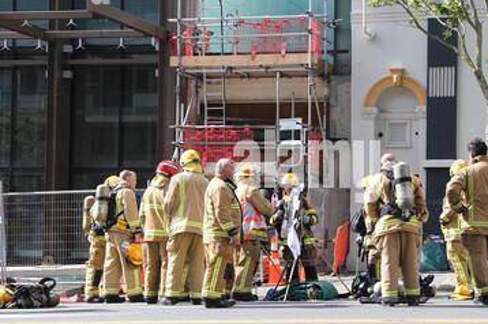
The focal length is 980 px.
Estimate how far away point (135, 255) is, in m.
14.137
